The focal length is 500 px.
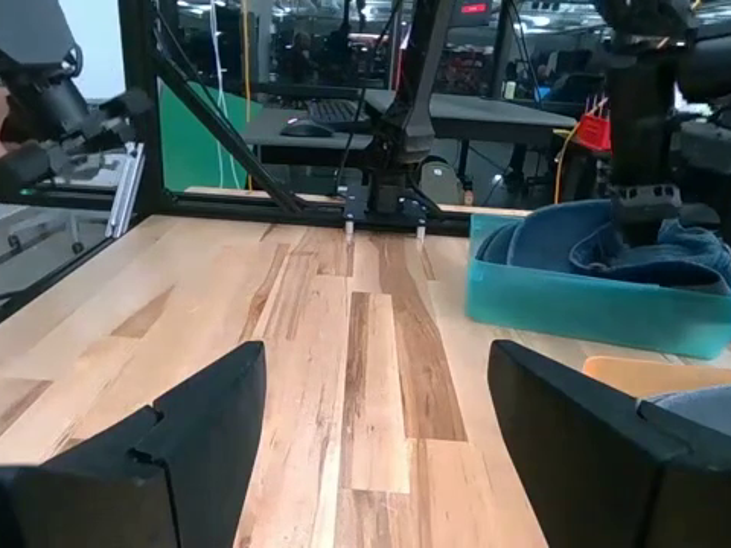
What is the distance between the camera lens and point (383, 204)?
0.770 metres

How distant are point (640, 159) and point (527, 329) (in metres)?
0.198

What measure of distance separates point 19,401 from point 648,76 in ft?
1.930

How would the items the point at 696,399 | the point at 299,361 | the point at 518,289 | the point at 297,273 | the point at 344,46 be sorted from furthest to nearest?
1. the point at 344,46
2. the point at 297,273
3. the point at 518,289
4. the point at 299,361
5. the point at 696,399

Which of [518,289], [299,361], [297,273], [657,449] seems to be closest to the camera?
[657,449]

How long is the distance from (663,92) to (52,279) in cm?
64.3

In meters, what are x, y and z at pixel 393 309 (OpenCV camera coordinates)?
(0.029, 0.038, 0.526)

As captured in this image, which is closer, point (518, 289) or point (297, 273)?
point (518, 289)

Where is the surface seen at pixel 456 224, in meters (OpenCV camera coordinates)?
(0.141, -0.077, 0.784)

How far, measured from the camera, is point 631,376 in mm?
337

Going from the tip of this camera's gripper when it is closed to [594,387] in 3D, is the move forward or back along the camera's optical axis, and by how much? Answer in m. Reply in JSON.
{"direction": "back", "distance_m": 0.027}

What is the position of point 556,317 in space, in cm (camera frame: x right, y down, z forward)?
(18.5, 4.2, 49.2)

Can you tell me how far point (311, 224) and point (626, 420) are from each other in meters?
0.720

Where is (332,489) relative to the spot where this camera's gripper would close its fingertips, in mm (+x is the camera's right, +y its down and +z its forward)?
(-25, 113, 191)

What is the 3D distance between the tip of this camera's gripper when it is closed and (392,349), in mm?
347

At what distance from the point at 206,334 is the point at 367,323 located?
0.155 metres

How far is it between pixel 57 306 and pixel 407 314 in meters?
0.350

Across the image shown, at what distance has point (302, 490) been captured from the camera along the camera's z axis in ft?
0.976

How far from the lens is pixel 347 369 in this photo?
1.372ft

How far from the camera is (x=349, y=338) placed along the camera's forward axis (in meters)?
0.466

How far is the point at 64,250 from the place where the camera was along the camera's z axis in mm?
612

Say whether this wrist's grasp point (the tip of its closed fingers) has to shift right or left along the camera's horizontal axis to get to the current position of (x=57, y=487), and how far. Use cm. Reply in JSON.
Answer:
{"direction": "left", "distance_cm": 2.9}

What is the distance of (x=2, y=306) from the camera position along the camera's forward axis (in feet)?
1.480

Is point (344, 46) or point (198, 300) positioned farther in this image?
point (344, 46)

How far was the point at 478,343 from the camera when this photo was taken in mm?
476

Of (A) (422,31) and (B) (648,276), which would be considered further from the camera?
(A) (422,31)

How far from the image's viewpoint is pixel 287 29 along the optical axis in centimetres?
315.0
